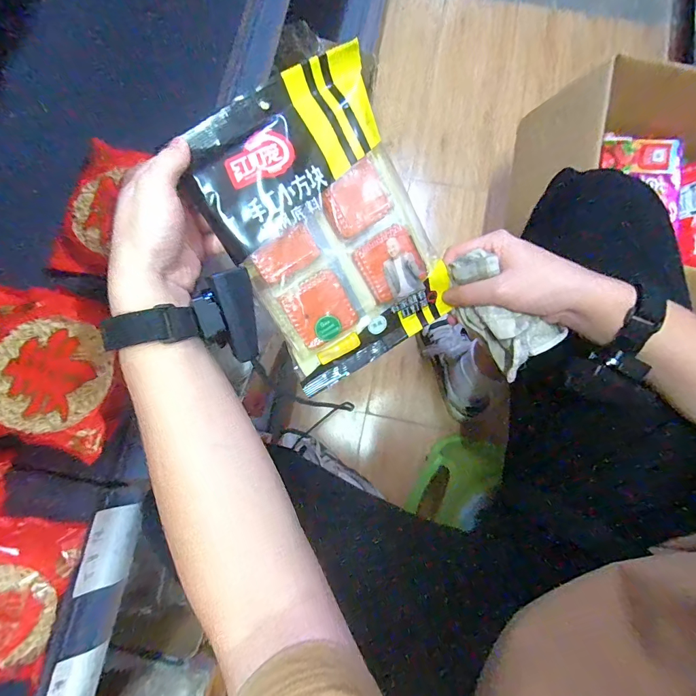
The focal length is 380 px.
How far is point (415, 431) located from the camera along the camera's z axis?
2.879 ft

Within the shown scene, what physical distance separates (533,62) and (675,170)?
629mm

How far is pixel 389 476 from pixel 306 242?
2.178 feet

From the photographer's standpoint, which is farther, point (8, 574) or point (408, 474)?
point (408, 474)

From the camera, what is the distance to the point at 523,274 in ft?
1.112

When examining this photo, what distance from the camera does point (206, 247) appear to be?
1.097 feet

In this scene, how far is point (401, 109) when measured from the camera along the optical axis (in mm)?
1033

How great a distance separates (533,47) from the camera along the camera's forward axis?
1.077m

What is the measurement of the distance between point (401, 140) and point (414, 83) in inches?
7.13

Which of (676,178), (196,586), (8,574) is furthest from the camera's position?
(676,178)

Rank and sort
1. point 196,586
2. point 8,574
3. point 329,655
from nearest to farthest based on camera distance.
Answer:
point 329,655 < point 196,586 < point 8,574

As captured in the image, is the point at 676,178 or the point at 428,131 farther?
the point at 428,131

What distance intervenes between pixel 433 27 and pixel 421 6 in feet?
0.237

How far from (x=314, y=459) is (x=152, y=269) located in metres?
0.567

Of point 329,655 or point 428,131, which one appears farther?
point 428,131

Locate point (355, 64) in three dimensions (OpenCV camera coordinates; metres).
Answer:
(0.006, -0.229, 0.307)

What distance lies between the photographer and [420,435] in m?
0.874

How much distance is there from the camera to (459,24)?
1106 millimetres

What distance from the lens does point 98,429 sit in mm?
303

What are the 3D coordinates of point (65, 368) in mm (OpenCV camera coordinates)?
(-228, 16, 307)

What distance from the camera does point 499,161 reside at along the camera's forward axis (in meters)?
0.987

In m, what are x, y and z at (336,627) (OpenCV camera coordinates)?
(-0.008, 0.199, 0.271)

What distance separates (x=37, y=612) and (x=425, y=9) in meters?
1.512
